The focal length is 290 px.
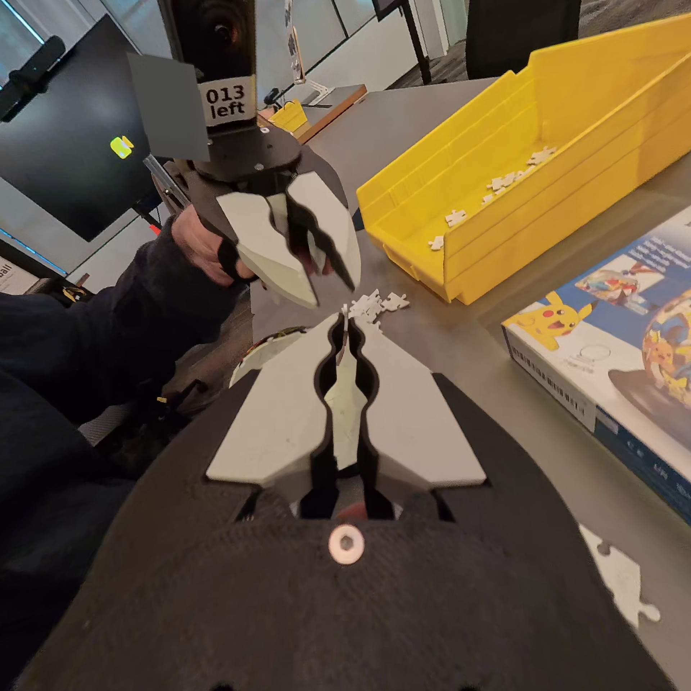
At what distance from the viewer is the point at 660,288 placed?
179mm

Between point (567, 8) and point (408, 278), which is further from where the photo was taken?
point (567, 8)

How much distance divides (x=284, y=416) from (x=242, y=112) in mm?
218

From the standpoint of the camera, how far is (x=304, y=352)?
0.343 feet

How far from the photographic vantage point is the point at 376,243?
1.356ft

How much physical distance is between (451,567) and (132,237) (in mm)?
4932

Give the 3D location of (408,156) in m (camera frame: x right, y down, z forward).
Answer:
(0.084, -0.253, 0.389)

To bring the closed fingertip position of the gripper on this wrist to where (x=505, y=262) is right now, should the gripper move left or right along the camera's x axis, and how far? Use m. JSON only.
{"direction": "right", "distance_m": 0.158}

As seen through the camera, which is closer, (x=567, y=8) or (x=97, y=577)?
(x=97, y=577)

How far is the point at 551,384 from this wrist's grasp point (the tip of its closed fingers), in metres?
0.162

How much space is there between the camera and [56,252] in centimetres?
376.5

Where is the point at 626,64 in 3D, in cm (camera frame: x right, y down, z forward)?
(28.3, -28.3, 29.2)

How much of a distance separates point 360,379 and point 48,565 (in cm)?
24.2

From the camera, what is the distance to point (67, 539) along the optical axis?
0.655ft

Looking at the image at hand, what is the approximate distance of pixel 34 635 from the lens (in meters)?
0.167

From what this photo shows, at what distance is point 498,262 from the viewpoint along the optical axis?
28.4 cm

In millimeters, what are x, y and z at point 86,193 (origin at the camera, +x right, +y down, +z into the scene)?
(-2510, -1472, 2814)

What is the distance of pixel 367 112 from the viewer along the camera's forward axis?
3.718ft

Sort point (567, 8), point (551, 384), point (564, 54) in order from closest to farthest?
point (551, 384) → point (564, 54) → point (567, 8)

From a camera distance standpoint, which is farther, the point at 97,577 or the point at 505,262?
the point at 505,262

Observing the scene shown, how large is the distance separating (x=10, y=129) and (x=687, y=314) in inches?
163.61

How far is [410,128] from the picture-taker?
2.549ft

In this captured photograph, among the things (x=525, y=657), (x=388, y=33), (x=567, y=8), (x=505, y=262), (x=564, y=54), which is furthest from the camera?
(x=388, y=33)

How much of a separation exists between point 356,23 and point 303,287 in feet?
17.462

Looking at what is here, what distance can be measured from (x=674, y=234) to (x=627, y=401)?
0.129 metres

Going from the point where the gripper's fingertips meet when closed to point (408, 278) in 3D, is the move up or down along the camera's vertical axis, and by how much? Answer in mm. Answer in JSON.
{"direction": "up", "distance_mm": 77}

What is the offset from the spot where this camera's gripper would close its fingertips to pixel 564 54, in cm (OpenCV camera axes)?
(25.2, -32.1, 18.2)
